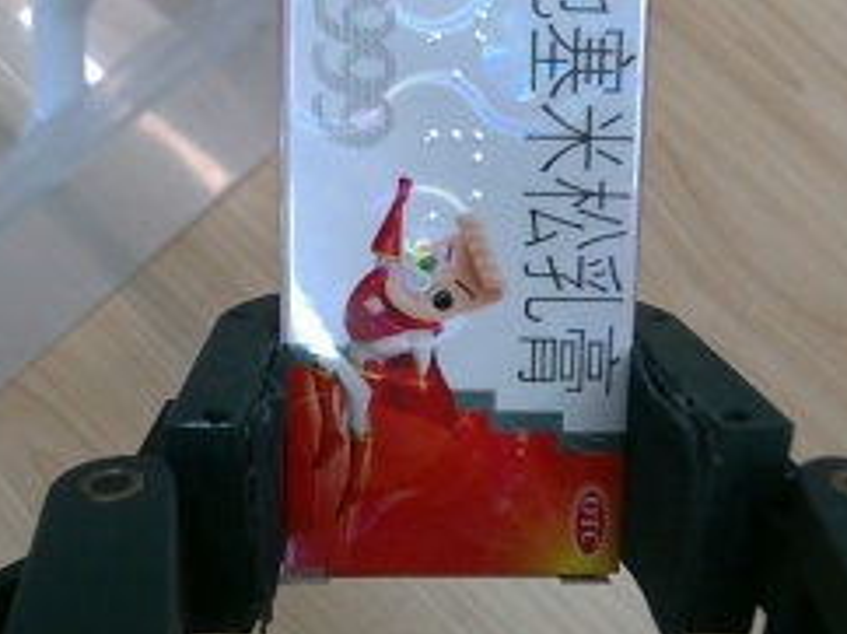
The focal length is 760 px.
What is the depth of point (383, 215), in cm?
8.8
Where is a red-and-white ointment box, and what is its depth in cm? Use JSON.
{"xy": [463, 12], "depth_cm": 8.7}
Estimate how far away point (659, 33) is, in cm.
28.1
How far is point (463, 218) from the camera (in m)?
0.09
